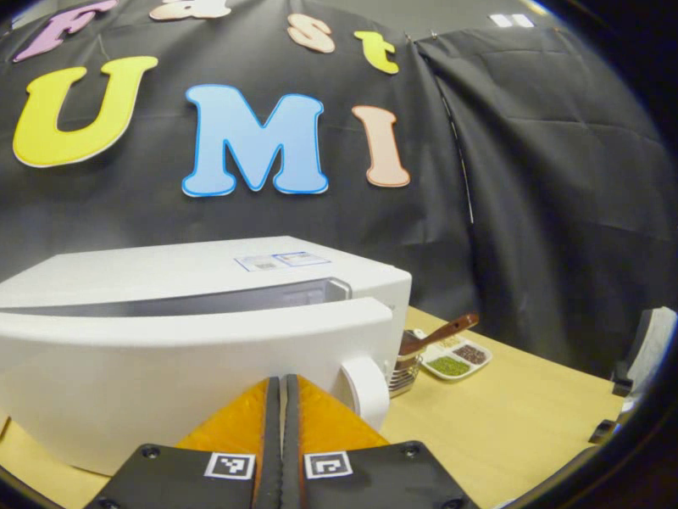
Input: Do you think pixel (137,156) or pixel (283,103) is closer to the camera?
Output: Pixel (137,156).
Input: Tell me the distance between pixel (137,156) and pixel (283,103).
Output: 38.6 cm.
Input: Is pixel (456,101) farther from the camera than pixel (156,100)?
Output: Yes.
